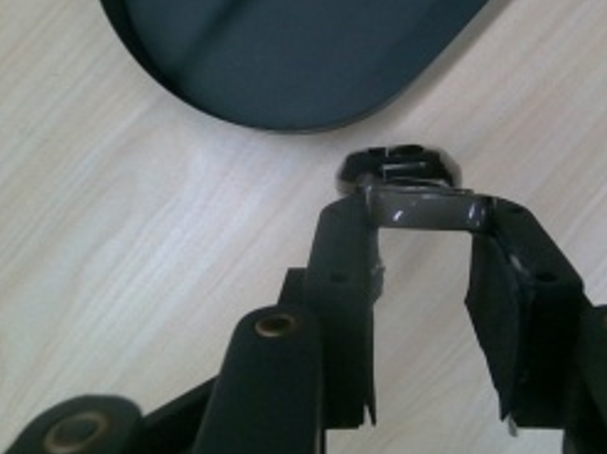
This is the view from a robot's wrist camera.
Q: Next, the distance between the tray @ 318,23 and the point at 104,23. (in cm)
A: about 9.4 centimeters
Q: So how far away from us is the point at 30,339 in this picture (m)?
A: about 0.262 meters
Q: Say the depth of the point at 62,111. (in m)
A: about 0.249 meters
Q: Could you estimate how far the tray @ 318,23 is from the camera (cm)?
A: about 23.5 centimeters
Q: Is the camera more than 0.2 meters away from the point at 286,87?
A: yes
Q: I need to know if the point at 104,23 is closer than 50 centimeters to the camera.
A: yes
